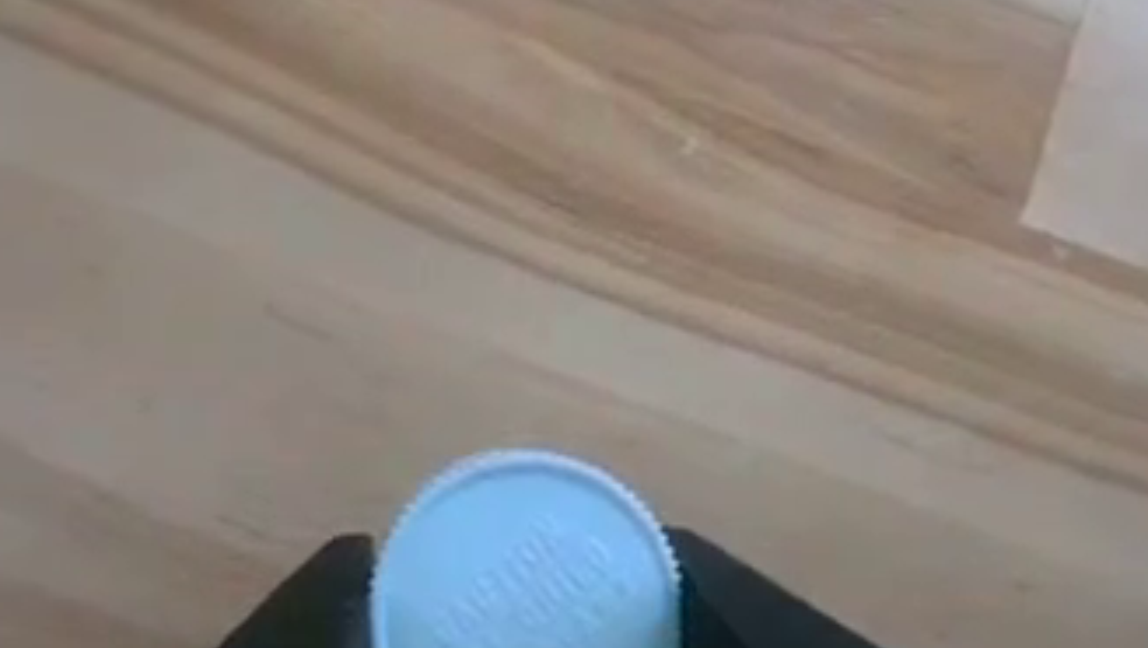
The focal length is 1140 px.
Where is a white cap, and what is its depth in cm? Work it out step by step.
Location: (523, 576)
Edge pixels: (372, 616), (677, 616)
Span in the image = 677 − 372 = 305 px
Actual span ≈ 2.5 cm
Distance from the camera = focal length × actual span ÷ span in the image = 1140 × 2.5 ÷ 305 = 9.3 cm
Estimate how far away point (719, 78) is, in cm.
16.8
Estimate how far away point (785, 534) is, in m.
0.160
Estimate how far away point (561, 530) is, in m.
0.091
